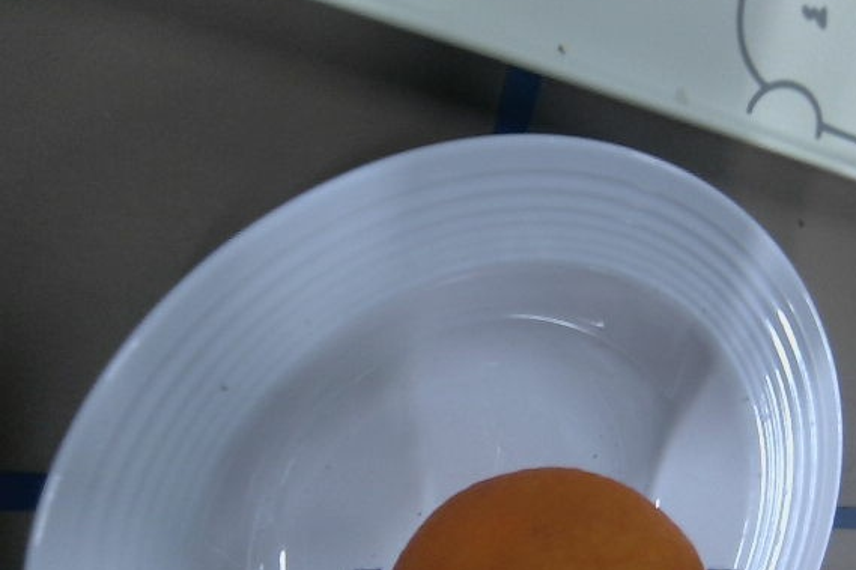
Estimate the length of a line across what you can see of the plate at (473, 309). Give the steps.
True span ≈ 20.5 cm
Edge pixels: (57, 462), (829, 355)
Span in the image = √((829 − 57)² + (462 − 355)²) = 779 px
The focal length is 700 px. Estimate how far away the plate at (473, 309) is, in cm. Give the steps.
Distance from the camera = focal length × true span ÷ span in the image = 700 × 20.5 ÷ 779 = 18.4 cm
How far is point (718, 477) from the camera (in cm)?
21.4
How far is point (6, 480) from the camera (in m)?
0.15
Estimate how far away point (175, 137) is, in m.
0.15
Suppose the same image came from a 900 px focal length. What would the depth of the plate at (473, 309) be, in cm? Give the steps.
Distance from the camera = focal length × true span ÷ span in the image = 900 × 20.5 ÷ 779 = 23.7 cm
